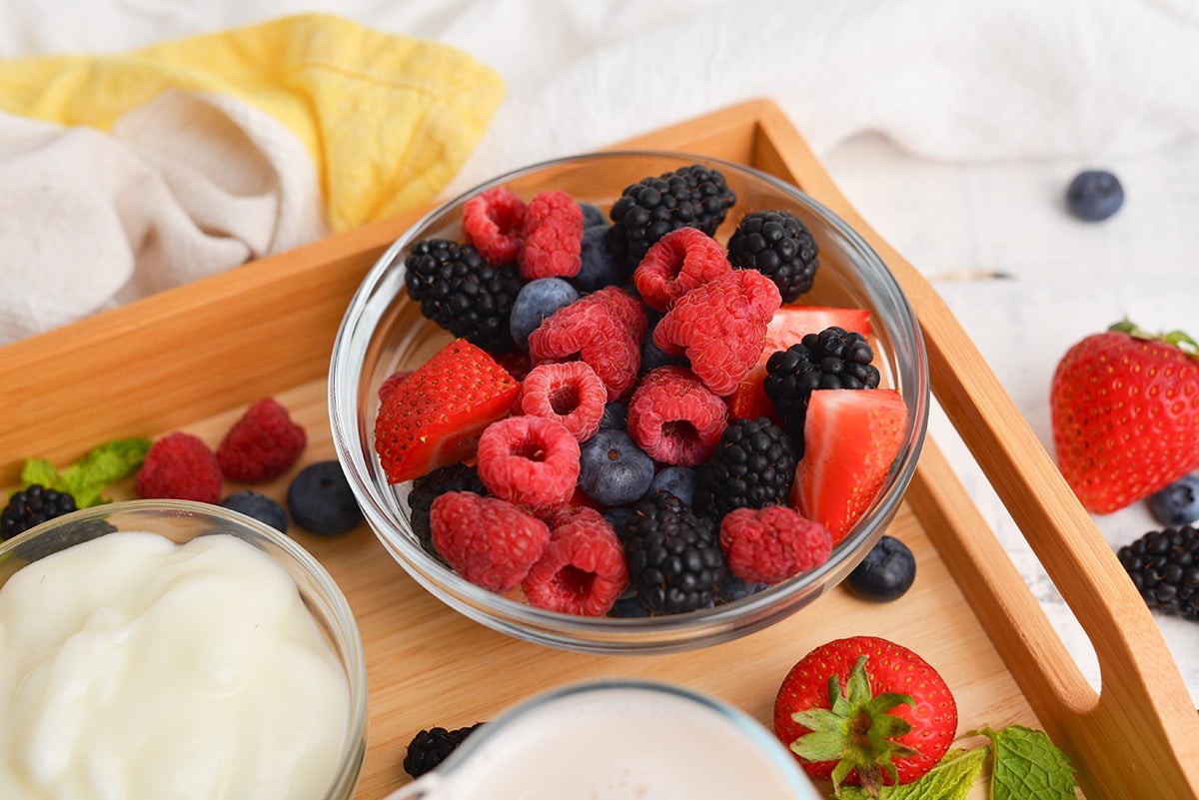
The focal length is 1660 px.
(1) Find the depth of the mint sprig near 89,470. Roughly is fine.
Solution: about 42cm
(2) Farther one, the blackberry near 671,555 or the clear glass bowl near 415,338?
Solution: the clear glass bowl
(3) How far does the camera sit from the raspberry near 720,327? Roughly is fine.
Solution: about 35cm
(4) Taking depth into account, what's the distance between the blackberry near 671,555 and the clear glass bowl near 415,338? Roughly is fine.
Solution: about 11cm
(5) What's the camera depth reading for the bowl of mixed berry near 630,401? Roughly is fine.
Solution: about 37cm
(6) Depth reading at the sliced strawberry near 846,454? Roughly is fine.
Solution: about 35cm
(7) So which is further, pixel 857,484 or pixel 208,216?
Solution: pixel 208,216
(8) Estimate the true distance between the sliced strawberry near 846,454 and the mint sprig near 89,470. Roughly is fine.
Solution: about 19cm
